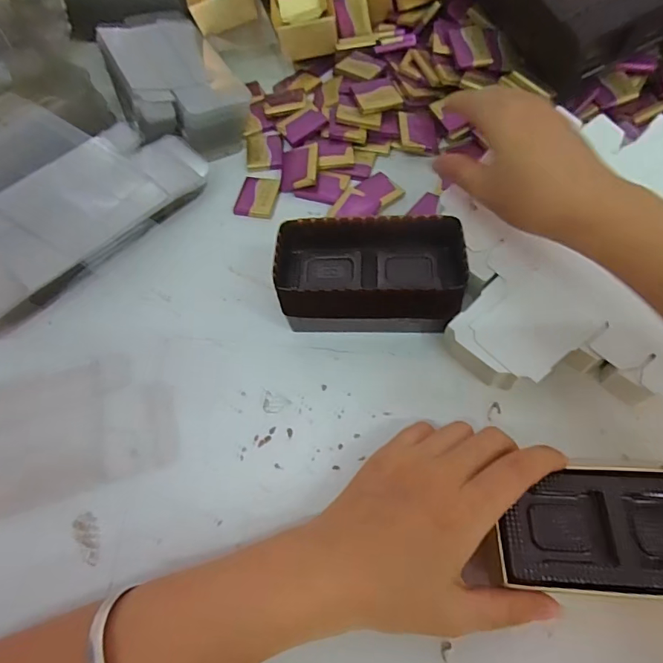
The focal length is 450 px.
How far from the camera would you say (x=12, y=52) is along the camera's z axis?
391mm

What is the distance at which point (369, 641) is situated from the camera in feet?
0.74

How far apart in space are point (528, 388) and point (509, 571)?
0.12 m

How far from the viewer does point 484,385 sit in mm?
289

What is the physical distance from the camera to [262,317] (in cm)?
32.6

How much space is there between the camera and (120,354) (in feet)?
1.00

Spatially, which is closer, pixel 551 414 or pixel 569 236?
pixel 569 236

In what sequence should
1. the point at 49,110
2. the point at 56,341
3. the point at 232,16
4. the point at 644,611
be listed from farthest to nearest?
the point at 232,16, the point at 49,110, the point at 56,341, the point at 644,611

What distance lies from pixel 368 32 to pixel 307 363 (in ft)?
1.15

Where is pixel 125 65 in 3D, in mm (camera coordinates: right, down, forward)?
(-173, -224, 382)

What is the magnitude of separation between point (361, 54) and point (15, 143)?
11.87 inches

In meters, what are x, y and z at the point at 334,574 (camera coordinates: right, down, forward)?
(0.001, 0.109, 0.204)

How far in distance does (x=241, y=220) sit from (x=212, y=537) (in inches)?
9.16

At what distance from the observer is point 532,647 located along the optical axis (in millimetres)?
224

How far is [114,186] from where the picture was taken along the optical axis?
1.109ft

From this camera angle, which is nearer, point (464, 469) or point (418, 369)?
point (464, 469)

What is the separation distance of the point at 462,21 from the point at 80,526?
1.662 feet

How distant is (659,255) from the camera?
0.719ft

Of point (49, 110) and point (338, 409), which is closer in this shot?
point (338, 409)

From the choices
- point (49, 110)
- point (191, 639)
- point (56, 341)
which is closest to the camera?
point (191, 639)

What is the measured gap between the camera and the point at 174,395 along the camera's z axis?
0.29 metres

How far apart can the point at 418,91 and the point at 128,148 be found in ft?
0.81

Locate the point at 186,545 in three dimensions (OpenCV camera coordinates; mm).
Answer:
(-81, 120, 254)
